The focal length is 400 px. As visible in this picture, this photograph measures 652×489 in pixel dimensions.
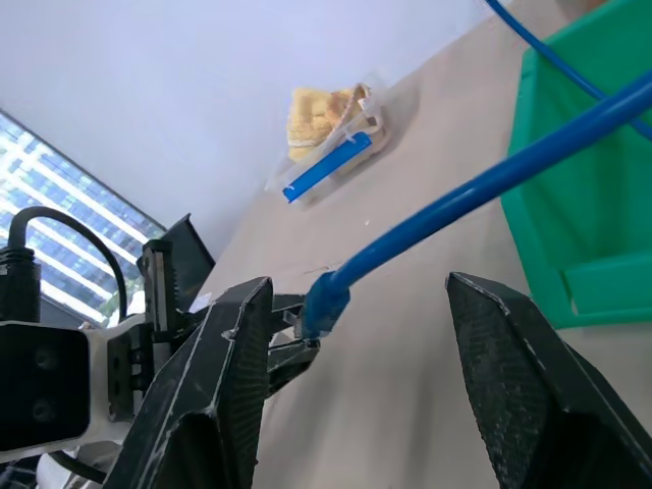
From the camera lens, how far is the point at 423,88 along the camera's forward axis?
0.55 m

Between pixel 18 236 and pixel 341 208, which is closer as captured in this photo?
pixel 18 236

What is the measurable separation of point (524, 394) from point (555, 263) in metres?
0.12

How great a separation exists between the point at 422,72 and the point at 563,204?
18.51 inches

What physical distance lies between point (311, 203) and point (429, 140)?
19.5 cm

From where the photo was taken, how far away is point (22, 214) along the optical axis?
0.19m

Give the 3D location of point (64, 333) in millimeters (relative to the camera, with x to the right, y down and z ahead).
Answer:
(-111, 39, 173)

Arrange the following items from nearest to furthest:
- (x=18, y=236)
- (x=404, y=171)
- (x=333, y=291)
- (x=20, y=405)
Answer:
(x=333, y=291) < (x=20, y=405) < (x=18, y=236) < (x=404, y=171)

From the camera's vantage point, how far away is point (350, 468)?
241 mm

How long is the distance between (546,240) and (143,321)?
0.20 m

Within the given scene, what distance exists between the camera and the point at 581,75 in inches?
8.74

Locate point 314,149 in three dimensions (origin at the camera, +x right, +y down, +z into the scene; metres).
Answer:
(-0.009, -0.134, 0.565)

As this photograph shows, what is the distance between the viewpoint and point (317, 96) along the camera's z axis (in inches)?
21.04

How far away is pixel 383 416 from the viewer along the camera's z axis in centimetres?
24.8

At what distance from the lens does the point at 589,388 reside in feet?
0.20

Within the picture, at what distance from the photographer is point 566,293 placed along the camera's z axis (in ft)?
0.56

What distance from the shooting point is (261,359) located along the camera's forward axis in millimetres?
82

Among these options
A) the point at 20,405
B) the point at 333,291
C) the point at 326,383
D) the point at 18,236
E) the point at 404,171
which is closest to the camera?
the point at 333,291

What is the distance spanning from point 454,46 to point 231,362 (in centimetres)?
61.9

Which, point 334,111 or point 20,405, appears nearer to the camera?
point 20,405

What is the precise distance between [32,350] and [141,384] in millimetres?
54

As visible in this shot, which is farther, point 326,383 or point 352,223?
point 352,223

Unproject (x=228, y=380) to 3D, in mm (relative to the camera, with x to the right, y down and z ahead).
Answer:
(-14, 21, 63)
